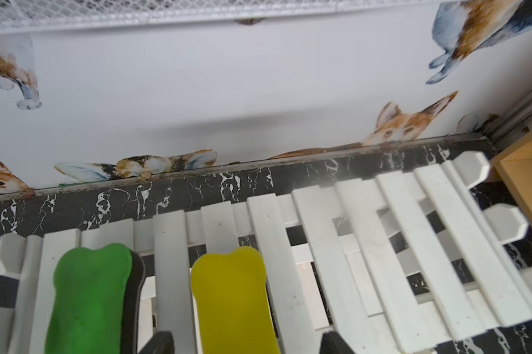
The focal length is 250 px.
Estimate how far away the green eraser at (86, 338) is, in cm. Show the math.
True span ≈ 3.3 cm
Opposite edges: (47, 331), (120, 345)
Apparent span = √((120 − 47)² + (345 − 331)²) = 74 px
Distance from the camera = focal length × true span ÷ apparent span = 250 × 3.3 ÷ 74 = 11.1 cm
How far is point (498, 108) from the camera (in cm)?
52.5
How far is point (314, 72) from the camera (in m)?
0.38
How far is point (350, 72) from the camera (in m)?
0.39
